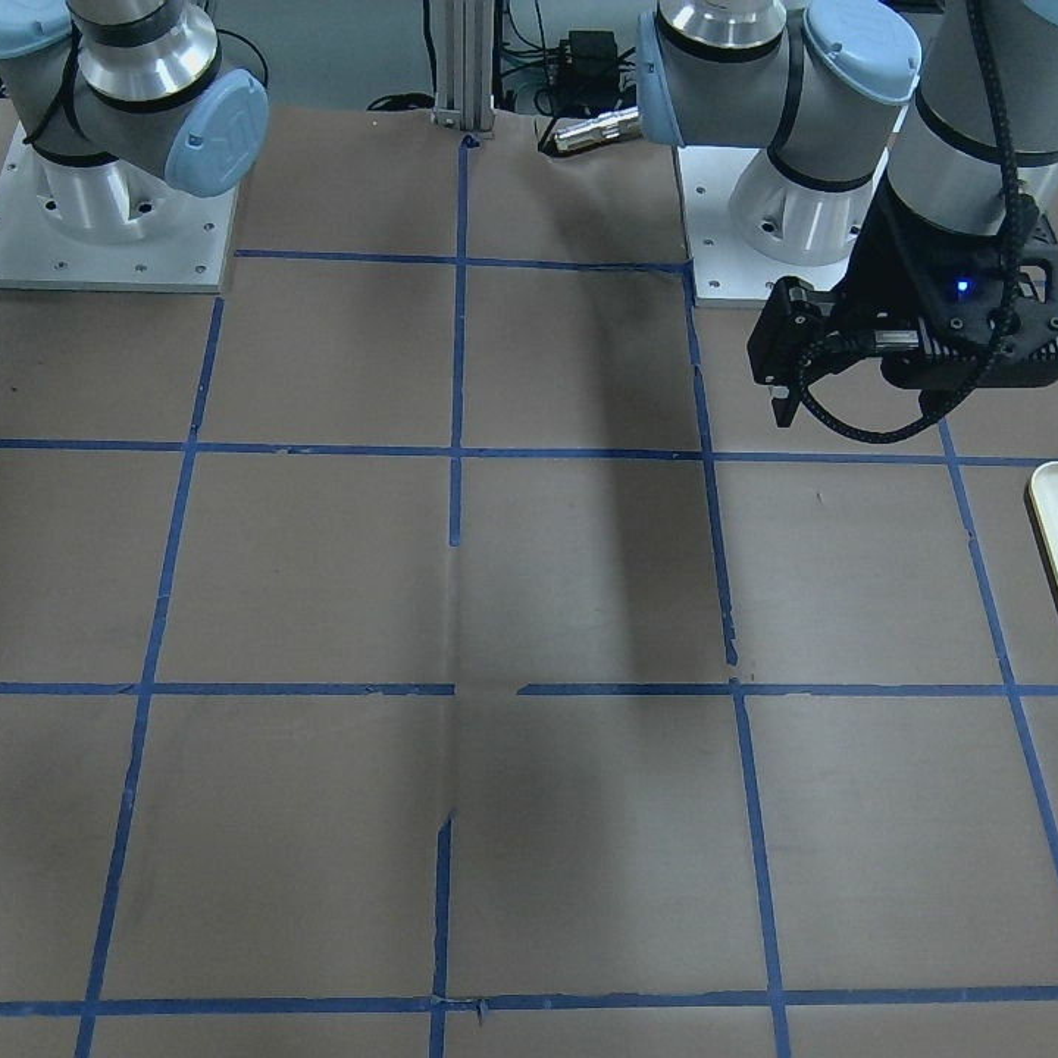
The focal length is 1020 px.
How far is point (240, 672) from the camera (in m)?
0.852
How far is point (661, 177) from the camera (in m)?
1.159
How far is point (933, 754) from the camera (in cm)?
84.3
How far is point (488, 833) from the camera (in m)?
0.797
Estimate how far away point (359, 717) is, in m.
0.834
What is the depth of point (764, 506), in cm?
95.2
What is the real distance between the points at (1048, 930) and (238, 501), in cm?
75.4
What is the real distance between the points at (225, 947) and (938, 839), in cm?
55.0
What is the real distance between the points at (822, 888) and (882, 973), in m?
0.071
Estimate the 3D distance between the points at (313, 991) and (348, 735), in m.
0.191
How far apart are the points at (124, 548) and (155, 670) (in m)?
0.123
